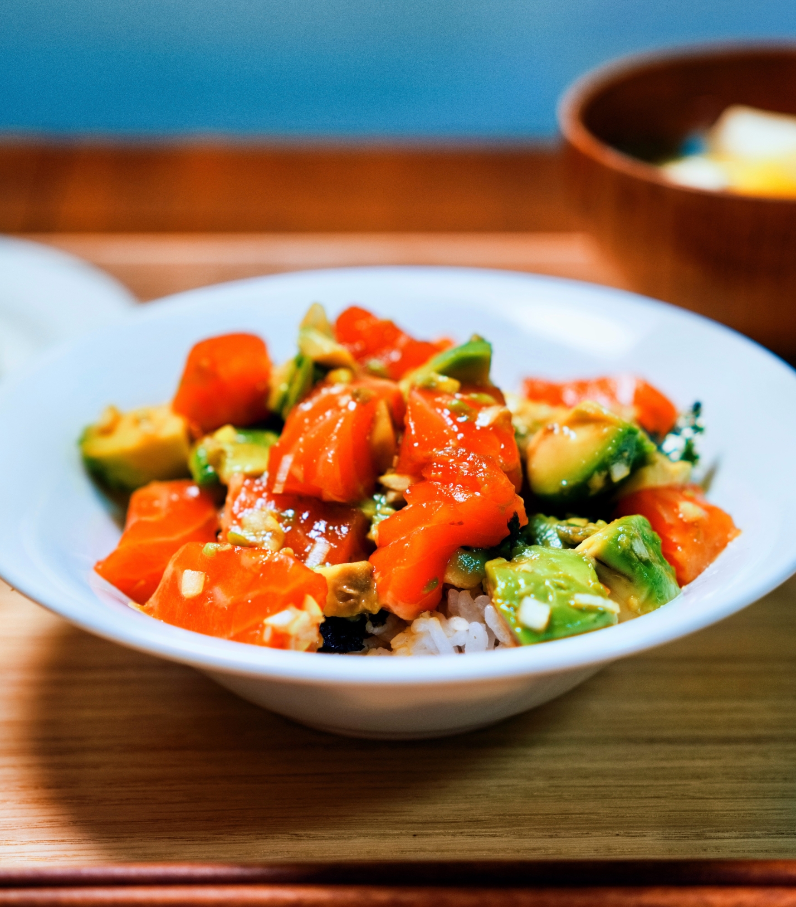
Test: the avocado chunk seen at (549,594) width greater than 5 cm?

No

Work out how long the avocado chunk seen at (549,594) is. Report lengths in centimetres.

Roughly 2.9 cm

